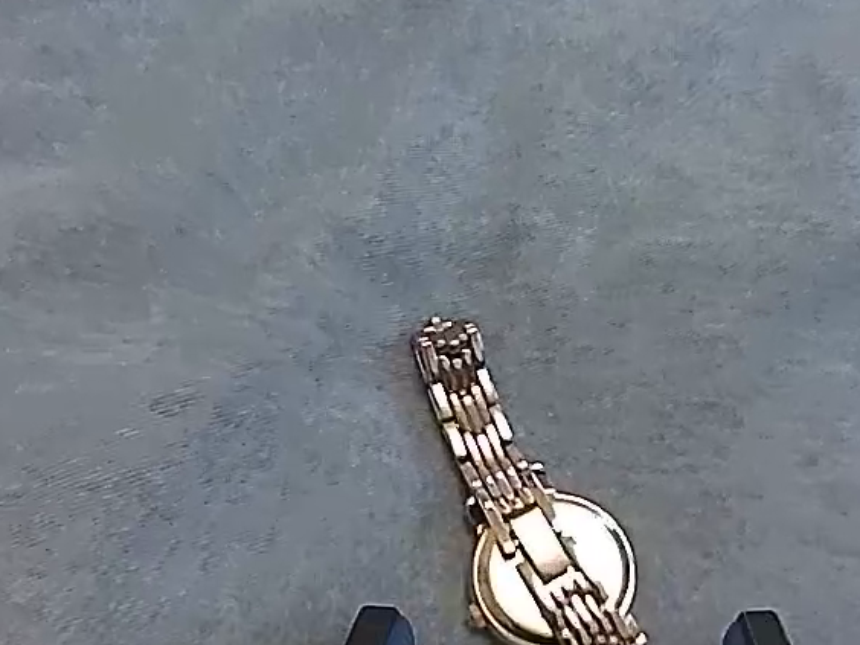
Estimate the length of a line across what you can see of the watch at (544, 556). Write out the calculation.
True span ≈ 2.2 cm
Edges: (469, 582), (621, 530)
Span in pixels = √((621 - 469)² + (582 - 530)²) = 161 px
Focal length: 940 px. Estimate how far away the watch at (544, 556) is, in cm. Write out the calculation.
Depth = focal length × true span / span in pixels = 940 × 2.2 / 161 = 12.8 cm
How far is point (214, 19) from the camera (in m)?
0.156
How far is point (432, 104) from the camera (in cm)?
15.4
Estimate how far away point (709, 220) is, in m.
0.152
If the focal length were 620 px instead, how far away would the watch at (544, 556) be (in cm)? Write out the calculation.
Depth = focal length × true span / span in pixels = 620 × 2.2 / 161 = 8.5 cm
